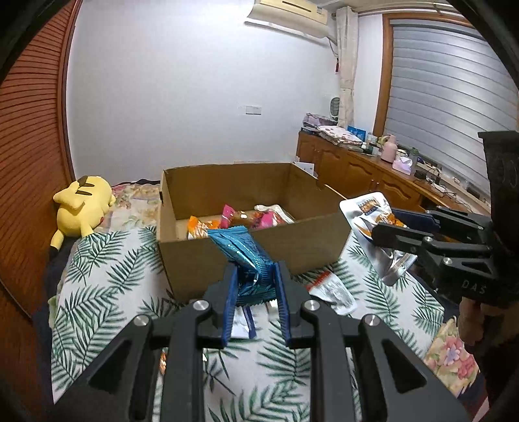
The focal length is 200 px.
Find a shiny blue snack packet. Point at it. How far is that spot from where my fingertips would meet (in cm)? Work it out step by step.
Where the fingertips would meet: pixel (257, 267), depth ≈ 13.1 cm
Shiny blue snack packet: pixel (256, 289), depth ≈ 11.3 cm
Ahead = object depth − fingertip depth = 11.3 − 13.1 = -1.8 cm
Right of the fingertips ≈ 0.0 cm
Down from the fingertips ≈ 0.9 cm
Total distance = √(ahead² + right² + down²) = √((-1.8)² + 0.0² + 0.9²) = 2.0 cm
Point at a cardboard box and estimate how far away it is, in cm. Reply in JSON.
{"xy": [199, 191], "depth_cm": 40.5}
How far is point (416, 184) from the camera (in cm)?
97.7
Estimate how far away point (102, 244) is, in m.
0.313
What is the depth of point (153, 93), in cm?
129.9
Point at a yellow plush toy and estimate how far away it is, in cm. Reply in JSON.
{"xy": [87, 200], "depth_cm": 63.1}
